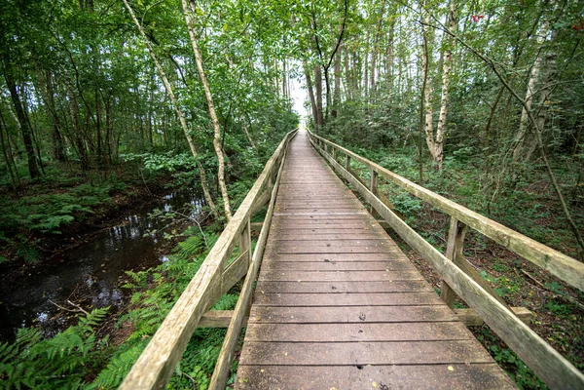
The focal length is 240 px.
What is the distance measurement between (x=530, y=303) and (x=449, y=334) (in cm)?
242

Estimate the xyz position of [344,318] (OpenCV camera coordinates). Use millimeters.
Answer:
(482, 1139, 2223)

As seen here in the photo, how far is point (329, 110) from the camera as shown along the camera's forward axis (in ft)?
53.8

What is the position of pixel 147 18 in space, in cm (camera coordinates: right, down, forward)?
(-377, -461, 627)

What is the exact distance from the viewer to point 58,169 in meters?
11.7

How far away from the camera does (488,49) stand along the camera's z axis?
456 cm

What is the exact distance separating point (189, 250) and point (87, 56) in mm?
8594

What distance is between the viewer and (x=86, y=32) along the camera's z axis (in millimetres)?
7062

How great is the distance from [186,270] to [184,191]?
9783 millimetres

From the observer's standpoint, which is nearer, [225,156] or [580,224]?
[580,224]

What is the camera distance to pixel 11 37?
7.53 meters

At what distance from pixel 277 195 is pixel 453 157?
7269 millimetres

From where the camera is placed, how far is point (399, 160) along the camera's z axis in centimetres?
955

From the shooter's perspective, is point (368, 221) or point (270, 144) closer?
point (368, 221)

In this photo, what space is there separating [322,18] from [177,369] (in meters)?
12.5

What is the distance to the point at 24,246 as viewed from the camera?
6180 mm

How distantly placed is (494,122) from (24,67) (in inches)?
602

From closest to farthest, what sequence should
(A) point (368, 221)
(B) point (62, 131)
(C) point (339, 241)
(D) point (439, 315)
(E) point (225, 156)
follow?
(D) point (439, 315) → (C) point (339, 241) → (A) point (368, 221) → (E) point (225, 156) → (B) point (62, 131)

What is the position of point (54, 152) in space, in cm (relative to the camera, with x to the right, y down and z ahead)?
(-1311, -234, 1330)

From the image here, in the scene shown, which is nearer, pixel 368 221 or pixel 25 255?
pixel 368 221

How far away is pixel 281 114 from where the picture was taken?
2075 cm

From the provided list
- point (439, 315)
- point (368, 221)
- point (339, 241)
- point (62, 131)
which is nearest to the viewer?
point (439, 315)

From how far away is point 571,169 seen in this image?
448 centimetres
